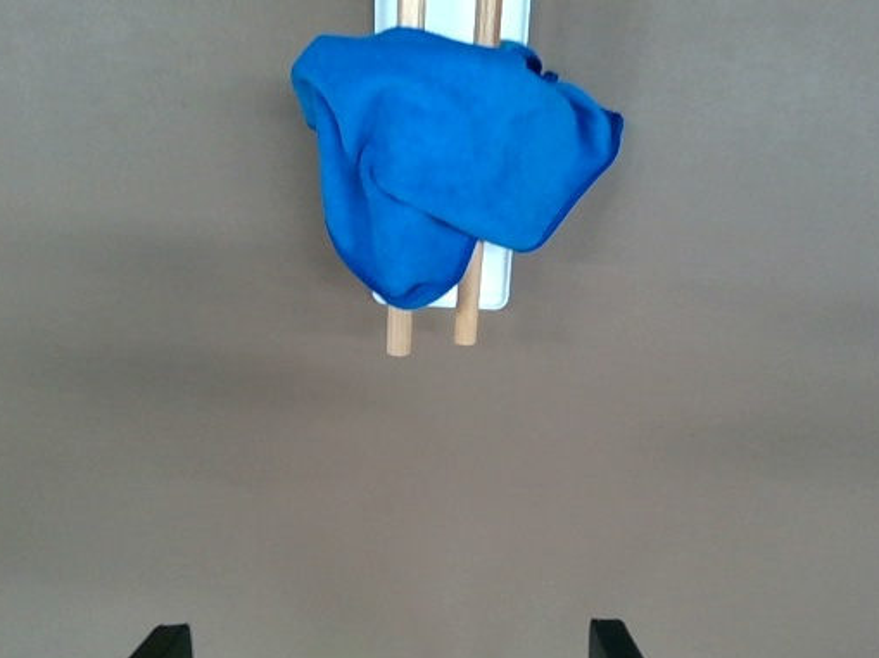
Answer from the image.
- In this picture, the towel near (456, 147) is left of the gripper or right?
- Right
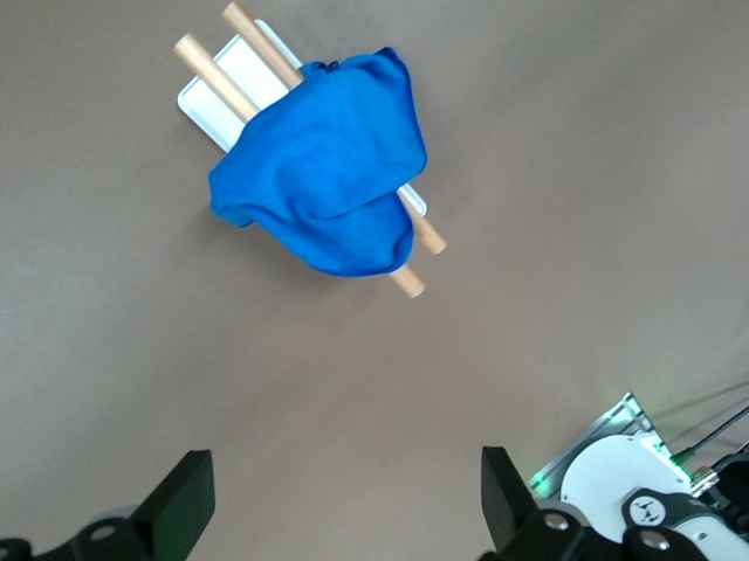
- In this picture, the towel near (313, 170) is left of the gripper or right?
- Left
